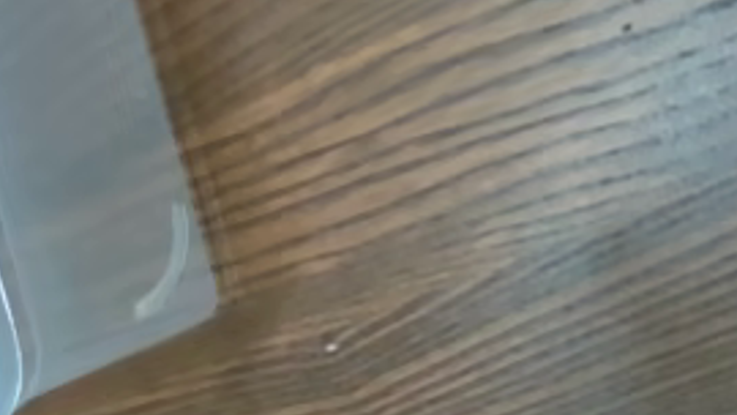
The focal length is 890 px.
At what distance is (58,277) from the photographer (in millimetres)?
311

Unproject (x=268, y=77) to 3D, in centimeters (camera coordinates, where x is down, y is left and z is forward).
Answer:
(-3.8, 2.9, 27.1)

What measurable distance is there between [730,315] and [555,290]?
4.6 cm

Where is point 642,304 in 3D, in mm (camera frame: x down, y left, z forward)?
(25, -72, 226)

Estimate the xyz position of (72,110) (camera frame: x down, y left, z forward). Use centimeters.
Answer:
(-3.1, 9.6, 30.3)

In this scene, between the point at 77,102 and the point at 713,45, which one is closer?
the point at 713,45

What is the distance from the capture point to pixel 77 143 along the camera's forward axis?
0.303 meters

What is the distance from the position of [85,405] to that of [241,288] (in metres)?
0.078

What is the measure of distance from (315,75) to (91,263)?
10.4cm

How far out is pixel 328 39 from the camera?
10.30 inches

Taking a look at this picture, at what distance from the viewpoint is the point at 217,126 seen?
0.280 metres

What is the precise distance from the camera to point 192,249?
0.286 meters

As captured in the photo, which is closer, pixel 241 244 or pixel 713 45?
pixel 713 45

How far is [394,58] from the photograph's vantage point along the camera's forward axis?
0.830ft

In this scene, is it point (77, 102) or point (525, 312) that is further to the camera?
point (77, 102)

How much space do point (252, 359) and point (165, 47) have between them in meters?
0.101

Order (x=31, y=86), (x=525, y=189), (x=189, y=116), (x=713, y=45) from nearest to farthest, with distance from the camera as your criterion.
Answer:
(x=713, y=45) < (x=525, y=189) < (x=189, y=116) < (x=31, y=86)

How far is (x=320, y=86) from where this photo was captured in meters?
0.264

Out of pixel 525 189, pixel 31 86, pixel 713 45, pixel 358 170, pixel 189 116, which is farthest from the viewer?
pixel 31 86

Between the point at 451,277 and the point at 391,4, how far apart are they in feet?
0.256

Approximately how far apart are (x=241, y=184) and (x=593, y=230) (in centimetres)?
10.9

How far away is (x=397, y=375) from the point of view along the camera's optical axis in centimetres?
25.8

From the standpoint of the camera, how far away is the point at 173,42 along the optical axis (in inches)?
11.21
